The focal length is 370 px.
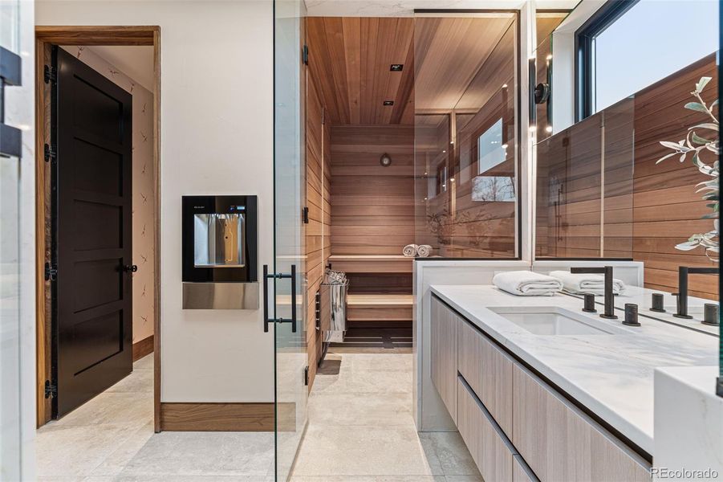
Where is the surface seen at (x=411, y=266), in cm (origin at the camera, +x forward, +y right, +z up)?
(429, 57, -29)

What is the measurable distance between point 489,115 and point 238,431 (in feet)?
8.28

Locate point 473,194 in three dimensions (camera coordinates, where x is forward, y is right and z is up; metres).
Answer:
(2.42, 0.72, 0.30)

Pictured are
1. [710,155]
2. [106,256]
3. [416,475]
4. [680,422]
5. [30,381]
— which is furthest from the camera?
[106,256]

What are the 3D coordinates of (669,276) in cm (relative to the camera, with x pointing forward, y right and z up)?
(121, 100, -12)

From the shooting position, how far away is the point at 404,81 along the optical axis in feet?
11.0

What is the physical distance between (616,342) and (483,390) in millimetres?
473

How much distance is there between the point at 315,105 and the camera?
3.05m

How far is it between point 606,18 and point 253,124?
1.87m

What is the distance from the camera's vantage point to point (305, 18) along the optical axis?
7.57 feet

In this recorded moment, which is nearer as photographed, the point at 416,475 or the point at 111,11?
the point at 416,475

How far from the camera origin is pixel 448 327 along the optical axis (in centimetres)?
186

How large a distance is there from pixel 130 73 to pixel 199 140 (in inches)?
62.8

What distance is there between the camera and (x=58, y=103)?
2354mm

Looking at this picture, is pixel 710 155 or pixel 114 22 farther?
pixel 114 22

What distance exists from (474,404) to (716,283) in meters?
0.86

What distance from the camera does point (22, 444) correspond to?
658 mm

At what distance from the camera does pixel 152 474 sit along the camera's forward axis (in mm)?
1844

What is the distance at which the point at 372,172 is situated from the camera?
15.3ft

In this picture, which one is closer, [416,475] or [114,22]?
[416,475]

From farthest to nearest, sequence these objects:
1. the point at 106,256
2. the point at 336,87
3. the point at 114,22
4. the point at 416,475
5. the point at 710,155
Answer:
1. the point at 336,87
2. the point at 106,256
3. the point at 114,22
4. the point at 416,475
5. the point at 710,155

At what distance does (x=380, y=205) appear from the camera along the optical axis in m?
4.70

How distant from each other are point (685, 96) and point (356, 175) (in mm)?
3716
